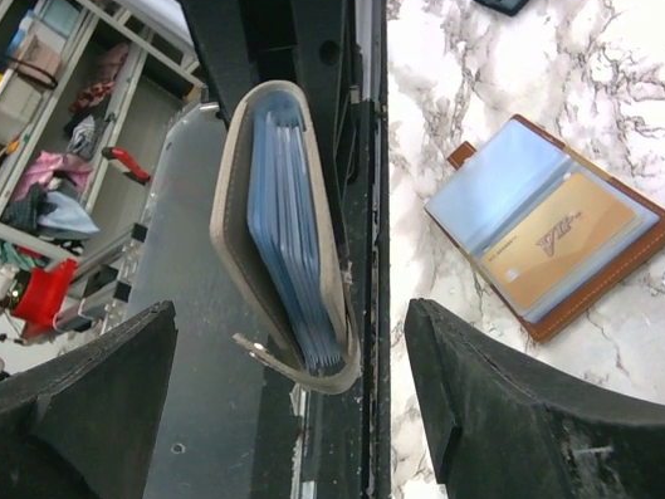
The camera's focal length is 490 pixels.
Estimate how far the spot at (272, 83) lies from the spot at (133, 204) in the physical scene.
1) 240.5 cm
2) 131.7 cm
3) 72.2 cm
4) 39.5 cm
1
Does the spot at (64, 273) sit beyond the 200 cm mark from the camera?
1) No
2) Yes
1
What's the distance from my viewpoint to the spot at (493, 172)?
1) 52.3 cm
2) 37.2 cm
2
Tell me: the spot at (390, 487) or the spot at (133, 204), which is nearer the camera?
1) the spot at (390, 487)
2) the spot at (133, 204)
1
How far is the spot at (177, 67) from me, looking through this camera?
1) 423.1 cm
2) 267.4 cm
2
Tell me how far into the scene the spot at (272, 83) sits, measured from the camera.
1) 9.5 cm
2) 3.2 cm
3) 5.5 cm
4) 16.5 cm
4
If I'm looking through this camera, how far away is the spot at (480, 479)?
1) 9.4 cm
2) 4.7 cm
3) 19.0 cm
1
